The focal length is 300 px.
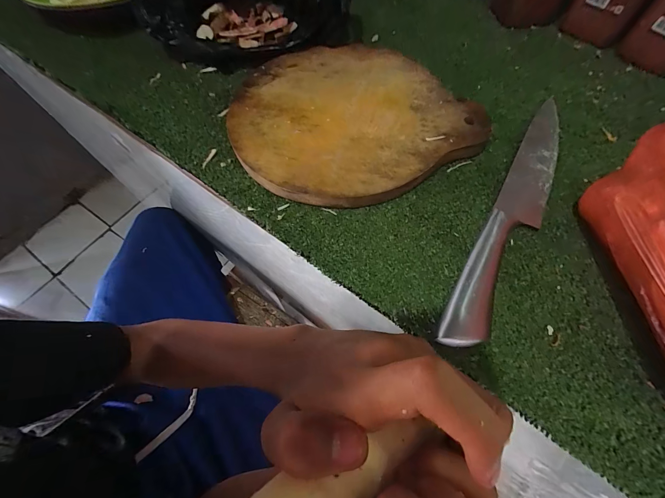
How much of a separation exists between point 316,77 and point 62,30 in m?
0.43

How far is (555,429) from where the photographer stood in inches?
7.89

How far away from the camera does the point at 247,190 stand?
0.29 metres

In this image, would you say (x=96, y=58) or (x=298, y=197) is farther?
(x=96, y=58)

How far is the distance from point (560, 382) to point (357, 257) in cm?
17.4

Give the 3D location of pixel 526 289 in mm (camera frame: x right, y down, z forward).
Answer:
(160, 33, 246)

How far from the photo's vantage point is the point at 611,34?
1.221ft

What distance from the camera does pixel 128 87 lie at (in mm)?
387

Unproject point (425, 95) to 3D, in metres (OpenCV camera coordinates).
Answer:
(0.101, -0.168, 0.324)

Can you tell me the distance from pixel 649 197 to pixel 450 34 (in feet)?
1.08

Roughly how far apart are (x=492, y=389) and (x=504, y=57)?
1.306ft

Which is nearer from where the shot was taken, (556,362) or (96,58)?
(556,362)

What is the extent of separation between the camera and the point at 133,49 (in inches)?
16.00

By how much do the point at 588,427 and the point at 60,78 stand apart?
66.4cm

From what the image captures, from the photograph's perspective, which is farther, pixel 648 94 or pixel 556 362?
pixel 648 94

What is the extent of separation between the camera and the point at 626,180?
0.728 feet

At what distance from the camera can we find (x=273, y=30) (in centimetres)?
38.8

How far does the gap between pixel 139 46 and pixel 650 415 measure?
64.8 cm

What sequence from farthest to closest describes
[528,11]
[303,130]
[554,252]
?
[528,11] → [303,130] → [554,252]

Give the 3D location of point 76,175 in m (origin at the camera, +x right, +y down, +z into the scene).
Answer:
(-1.391, -0.399, 1.619)

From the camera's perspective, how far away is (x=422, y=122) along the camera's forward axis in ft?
0.99

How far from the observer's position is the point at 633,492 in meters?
0.19

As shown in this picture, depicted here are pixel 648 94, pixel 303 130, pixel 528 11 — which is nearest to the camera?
pixel 303 130
